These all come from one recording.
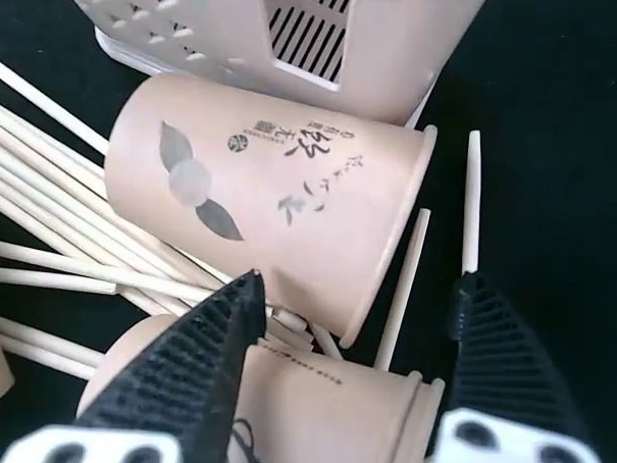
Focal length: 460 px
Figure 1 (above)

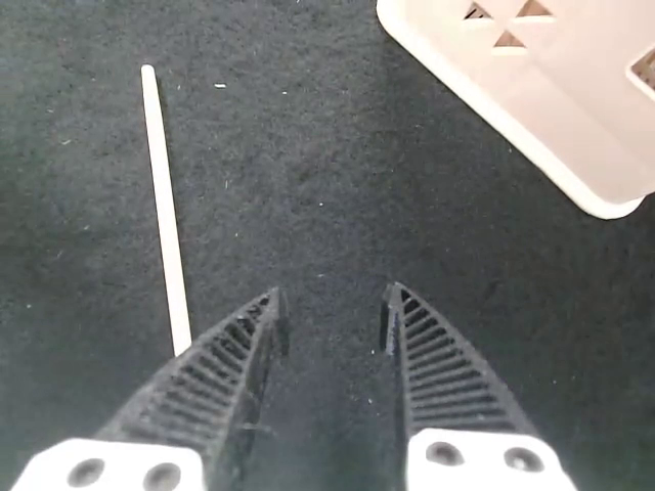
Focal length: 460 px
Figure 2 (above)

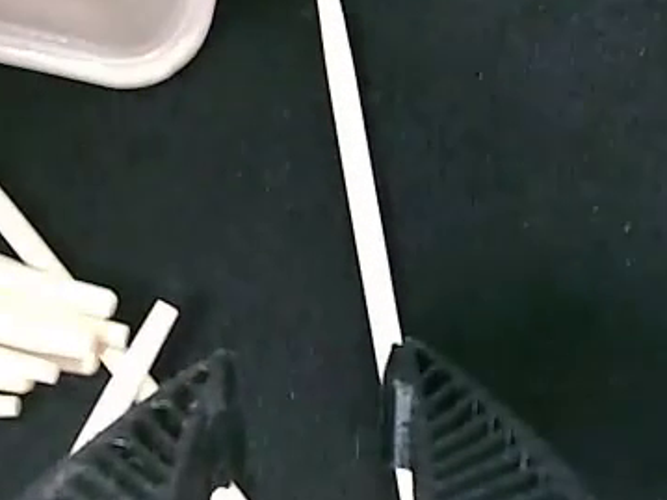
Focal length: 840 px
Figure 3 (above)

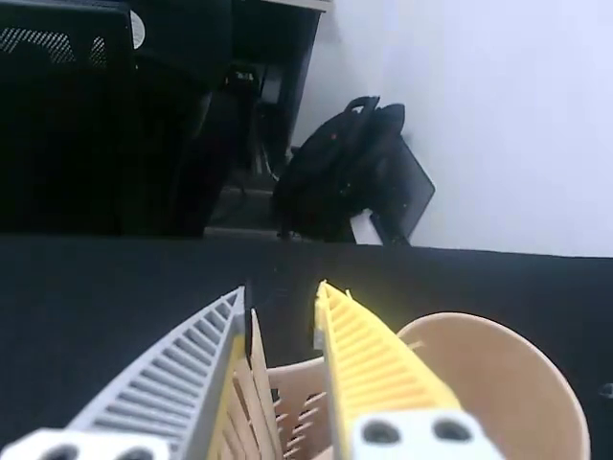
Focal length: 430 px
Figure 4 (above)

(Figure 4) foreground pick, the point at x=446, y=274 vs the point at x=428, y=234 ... the point at x=446, y=274
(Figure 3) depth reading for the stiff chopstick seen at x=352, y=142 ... 17.5 centimetres
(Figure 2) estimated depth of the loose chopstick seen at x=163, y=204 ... 16.7 centimetres
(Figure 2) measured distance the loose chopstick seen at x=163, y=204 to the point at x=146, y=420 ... 9.8 centimetres
